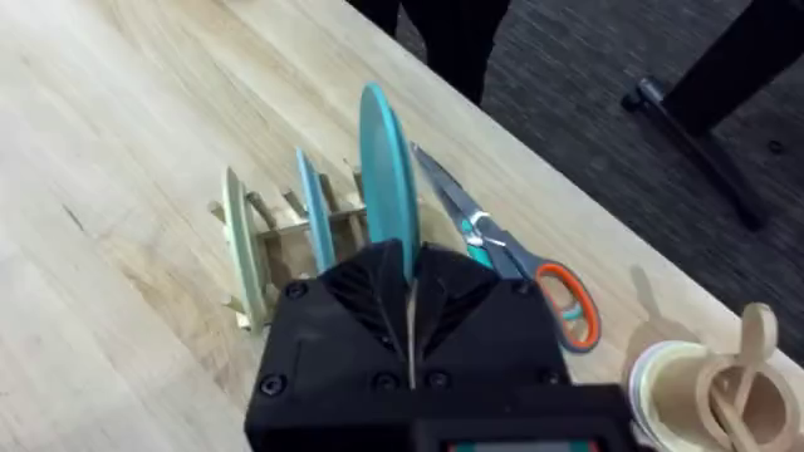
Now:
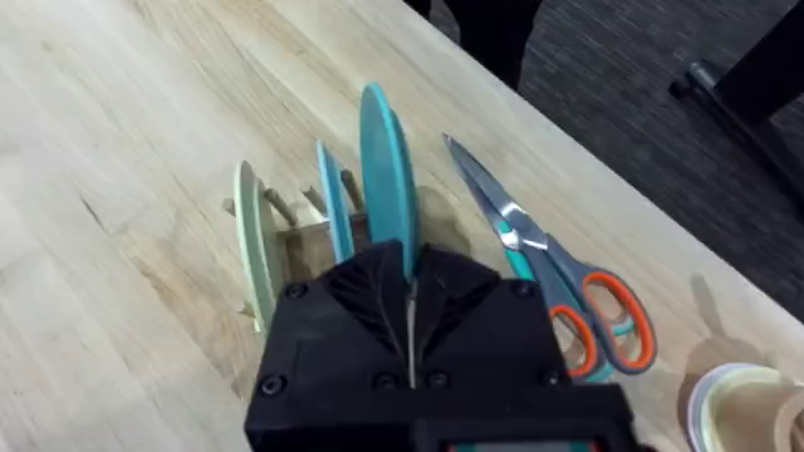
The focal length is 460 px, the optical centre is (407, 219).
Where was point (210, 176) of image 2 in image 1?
[191, 183]
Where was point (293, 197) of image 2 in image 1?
[271, 201]
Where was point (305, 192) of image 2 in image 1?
[286, 195]
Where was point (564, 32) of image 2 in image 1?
[524, 48]
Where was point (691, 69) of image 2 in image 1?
[641, 85]
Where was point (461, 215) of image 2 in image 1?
[428, 216]
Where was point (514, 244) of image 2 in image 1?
[476, 241]
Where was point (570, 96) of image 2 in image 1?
[531, 109]
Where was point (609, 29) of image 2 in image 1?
[565, 46]
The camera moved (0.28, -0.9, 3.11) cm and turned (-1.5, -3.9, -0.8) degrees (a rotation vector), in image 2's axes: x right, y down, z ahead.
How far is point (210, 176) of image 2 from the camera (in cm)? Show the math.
Same point in image 1: (191, 183)
Lens distortion: small
Without the rotation = (191, 183) rotated by (1.5, 3.9, 0.8) degrees = (228, 169)
Disparity in x = 228 - 210 = 18 px
Pixels from centre = 228 - 407 = -179 px
Depth = (focal length * move right - pixels from centre * move ahead) / disparity = (460 * 0.28 - (-179) * 3.11) / 18 = (128.8 - (-556.69)) / 18 = 685.49 / 18 = 38.1 cm
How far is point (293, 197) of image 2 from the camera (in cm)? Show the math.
Same point in image 1: (271, 201)
Lens distortion: small
Without the rotation = (271, 201) rotated by (1.5, 3.9, 0.8) degrees = (305, 188)
Disparity in x = 305 - 293 = 12 px
Pixels from centre = 305 - 407 = -102 px
Depth = (focal length * move right - pixels from centre * move ahead) / disparity = (460 * 0.28 - (-102) * 3.11) / 12 = (128.8 - (-317.22)) / 12 = 446.02 / 12 = 37.2 cm
